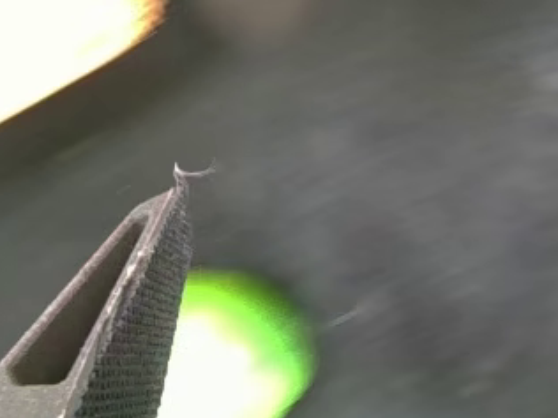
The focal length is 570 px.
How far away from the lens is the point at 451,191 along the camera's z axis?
22.3 cm

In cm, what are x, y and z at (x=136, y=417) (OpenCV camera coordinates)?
(-2.2, 3.3, 9.3)

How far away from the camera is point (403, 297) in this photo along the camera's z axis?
0.740 feet

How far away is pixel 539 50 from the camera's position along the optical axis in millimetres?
219

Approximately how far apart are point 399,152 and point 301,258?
0.057 meters

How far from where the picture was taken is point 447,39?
0.715 feet

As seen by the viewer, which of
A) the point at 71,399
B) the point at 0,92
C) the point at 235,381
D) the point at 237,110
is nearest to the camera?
the point at 71,399

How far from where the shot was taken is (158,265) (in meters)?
0.107

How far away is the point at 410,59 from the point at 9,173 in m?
0.156

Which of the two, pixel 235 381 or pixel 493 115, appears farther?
pixel 493 115

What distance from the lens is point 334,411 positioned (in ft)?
0.750

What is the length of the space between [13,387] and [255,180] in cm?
14.9

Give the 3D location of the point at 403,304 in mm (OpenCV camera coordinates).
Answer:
(50, 39, 226)

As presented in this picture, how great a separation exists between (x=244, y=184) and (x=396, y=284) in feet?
0.236

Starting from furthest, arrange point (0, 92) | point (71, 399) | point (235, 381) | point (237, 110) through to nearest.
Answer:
point (237, 110) > point (0, 92) > point (235, 381) > point (71, 399)

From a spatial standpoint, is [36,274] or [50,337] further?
[36,274]

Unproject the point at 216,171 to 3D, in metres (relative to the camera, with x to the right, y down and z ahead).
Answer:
(-0.023, -0.014, 0.221)

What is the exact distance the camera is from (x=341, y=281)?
0.737ft

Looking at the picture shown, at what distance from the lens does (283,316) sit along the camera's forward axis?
0.653 feet

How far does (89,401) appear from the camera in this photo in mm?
78

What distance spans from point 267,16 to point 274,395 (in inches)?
5.37

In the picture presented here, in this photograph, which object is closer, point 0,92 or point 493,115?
point 0,92

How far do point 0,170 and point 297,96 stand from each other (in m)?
0.112
